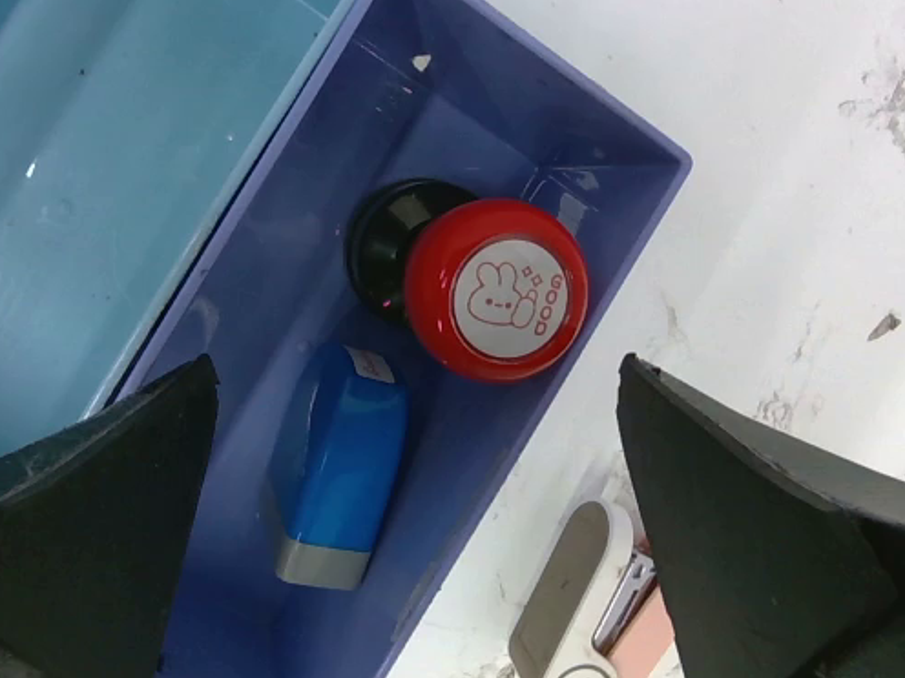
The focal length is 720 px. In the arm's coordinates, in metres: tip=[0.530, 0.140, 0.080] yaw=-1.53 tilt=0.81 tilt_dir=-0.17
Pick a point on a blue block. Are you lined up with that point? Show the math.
Blue block: at (340, 469)
Going straight down, the gripper lands at: (373, 336)
Offset right in the picture ~ -0.014 m
Offset up in the picture ~ -0.024 m
Picture right, in the arm's axes = (cos(yaw), sin(yaw)) = (cos(-1.53), sin(-1.53)) = (0.041, -0.999)
Picture up, in the arm's axes = (-sin(yaw), cos(yaw)) = (0.999, 0.041)
Move = offset right * picture right + offset up * picture up = -0.014 * (0.041, -0.999) + (-0.024) * (0.999, 0.041) = (-0.025, 0.013) m
New position = tip + move = (0.530, 0.140) + (-0.025, 0.013) = (0.505, 0.153) m
Distance to move = sqrt((-0.025)**2 + 0.013**2) = 0.028 m
Lined up (within 0.02 m)? 0.028 >= 0.02, so no
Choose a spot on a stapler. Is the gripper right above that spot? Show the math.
Stapler: at (564, 624)
Going straight down, the gripper lands at: (373, 336)
Offset right in the picture ~ 0.052 m
Offset up in the picture ~ -0.084 m
Picture right, in the arm's axes = (cos(yaw), sin(yaw)) = (cos(-1.53), sin(-1.53)) = (0.041, -0.999)
Picture up, in the arm's axes = (-sin(yaw), cos(yaw)) = (0.999, 0.041)
Move = offset right * picture right + offset up * picture up = 0.052 * (0.041, -0.999) + (-0.084) * (0.999, 0.041) = (-0.082, -0.055) m
New position = tip + move = (0.530, 0.140) + (-0.082, -0.055) = (0.448, 0.085) m
Distance to move = sqrt((-0.082)**2 + (-0.055)**2) = 0.099 m
Lined up (within 0.02 m)? 0.099 >= 0.02, so no
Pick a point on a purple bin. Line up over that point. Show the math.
Purple bin: at (446, 59)
Going straight down, the gripper lands at: (373, 336)
Offset right in the picture ~ 0.014 m
Offset up in the picture ~ 0.071 m
Picture right, in the arm's axes = (cos(yaw), sin(yaw)) = (cos(-1.53), sin(-1.53)) = (0.041, -0.999)
Picture up, in the arm's axes = (-sin(yaw), cos(yaw)) = (0.999, 0.041)
Move = offset right * picture right + offset up * picture up = 0.014 * (0.041, -0.999) + 0.071 * (0.999, 0.041) = (0.072, -0.011) m
New position = tip + move = (0.530, 0.140) + (0.072, -0.011) = (0.602, 0.129) m
Distance to move = sqrt(0.072**2 + (-0.011)**2) = 0.073 m
Already lined up (within 0.02 m)? 0.073 >= 0.02, so no
